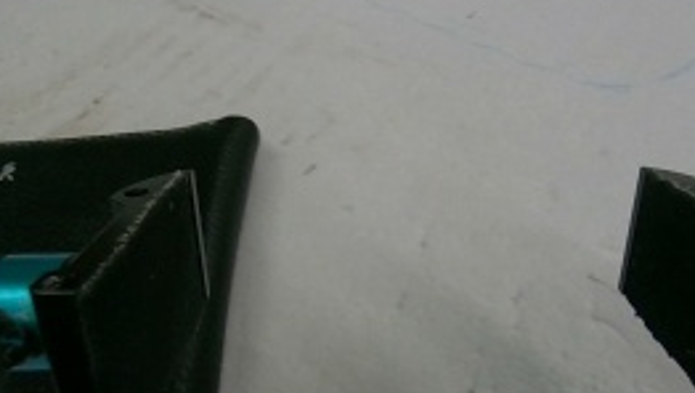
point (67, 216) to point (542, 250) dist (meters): 0.124
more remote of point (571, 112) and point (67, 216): point (571, 112)
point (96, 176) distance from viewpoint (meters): 0.163
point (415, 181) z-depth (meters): 0.165
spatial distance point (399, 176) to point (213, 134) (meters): 0.055
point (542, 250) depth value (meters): 0.147
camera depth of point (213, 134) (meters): 0.168
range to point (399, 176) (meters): 0.167
